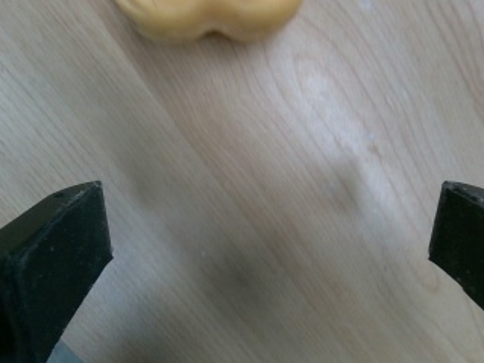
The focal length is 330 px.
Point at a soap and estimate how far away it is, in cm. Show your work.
Position in the image: (211, 18)
Edges: (134, 22), (287, 22)
Span in the image = 287 − 134 = 153 px
Actual span ≈ 4.0 cm
Depth = focal length × actual span / span in the image = 330 × 4.0 / 153 = 8.6 cm
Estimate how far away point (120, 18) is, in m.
0.10
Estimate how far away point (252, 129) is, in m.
0.11
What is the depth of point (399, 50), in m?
0.11
